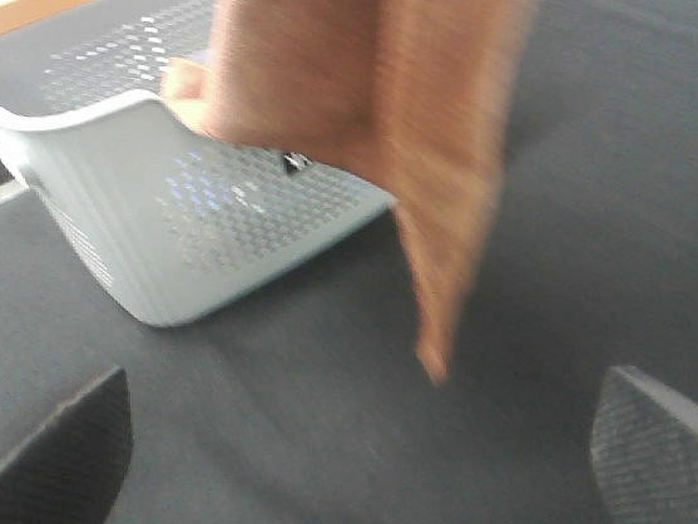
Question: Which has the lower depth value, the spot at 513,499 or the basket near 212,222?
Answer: spot at 513,499

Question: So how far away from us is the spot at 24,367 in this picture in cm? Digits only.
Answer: 39

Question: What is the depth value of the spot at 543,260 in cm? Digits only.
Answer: 39

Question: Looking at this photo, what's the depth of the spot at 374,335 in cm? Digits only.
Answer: 37

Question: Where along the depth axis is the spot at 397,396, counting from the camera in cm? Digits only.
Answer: 34

